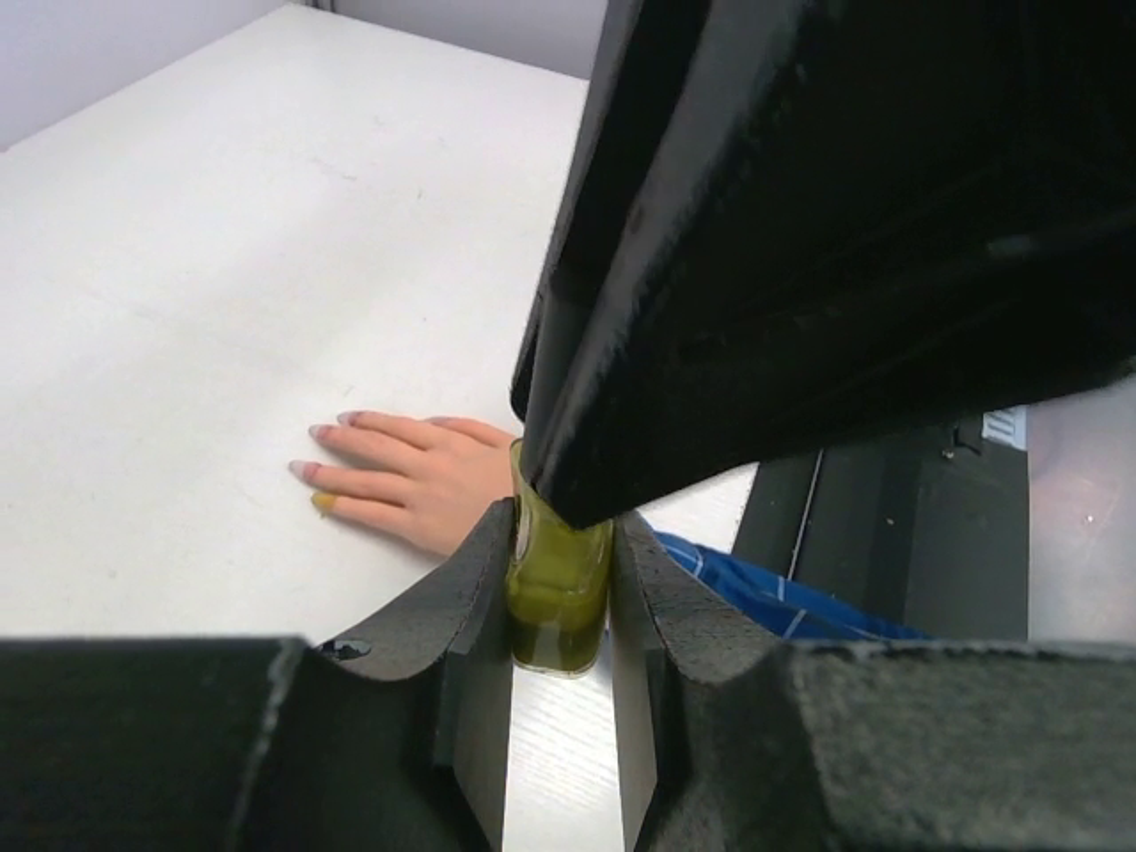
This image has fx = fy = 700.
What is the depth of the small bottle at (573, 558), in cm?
12.1
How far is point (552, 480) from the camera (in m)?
0.100
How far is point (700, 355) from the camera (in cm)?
8.2
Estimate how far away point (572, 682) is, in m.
0.354
